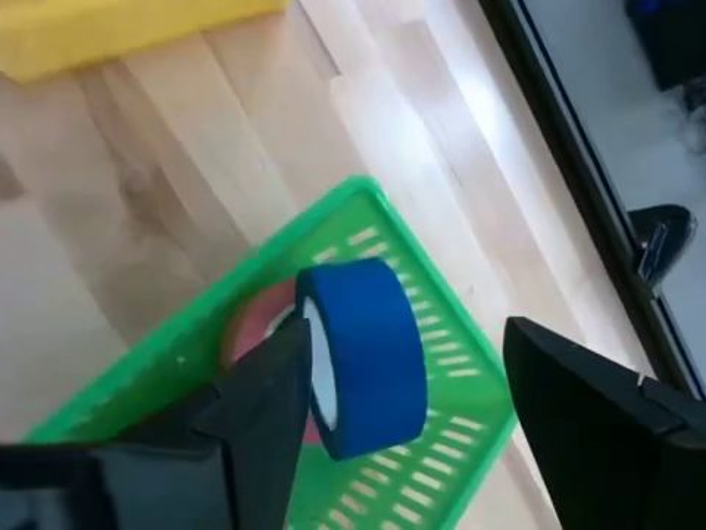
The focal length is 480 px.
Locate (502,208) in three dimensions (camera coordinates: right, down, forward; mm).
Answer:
(89, -34, 281)

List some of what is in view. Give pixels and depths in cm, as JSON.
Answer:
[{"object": "green basket", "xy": [186, 361], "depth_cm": 17.3}, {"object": "blue tape roll", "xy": [364, 354], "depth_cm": 11.4}]

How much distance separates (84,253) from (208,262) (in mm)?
42

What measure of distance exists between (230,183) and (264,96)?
0.148 feet

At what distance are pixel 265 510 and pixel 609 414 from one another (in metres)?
0.055

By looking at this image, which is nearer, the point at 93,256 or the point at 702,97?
the point at 93,256

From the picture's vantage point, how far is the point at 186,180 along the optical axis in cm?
19.3

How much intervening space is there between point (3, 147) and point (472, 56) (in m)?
0.244

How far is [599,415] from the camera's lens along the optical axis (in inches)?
2.91

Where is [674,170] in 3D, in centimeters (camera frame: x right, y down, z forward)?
(152.7, -45.1, 219.4)

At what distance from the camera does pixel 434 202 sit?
0.255 metres

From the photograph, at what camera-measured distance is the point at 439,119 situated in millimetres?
267

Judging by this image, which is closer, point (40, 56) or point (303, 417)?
point (303, 417)

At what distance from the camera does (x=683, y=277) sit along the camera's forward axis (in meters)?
2.085

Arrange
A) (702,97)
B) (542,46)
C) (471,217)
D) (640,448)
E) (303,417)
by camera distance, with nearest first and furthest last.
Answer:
1. (640,448)
2. (303,417)
3. (471,217)
4. (542,46)
5. (702,97)

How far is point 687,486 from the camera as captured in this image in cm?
5.6

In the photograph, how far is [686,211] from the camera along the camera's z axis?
12.55 inches

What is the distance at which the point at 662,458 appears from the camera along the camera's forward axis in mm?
60
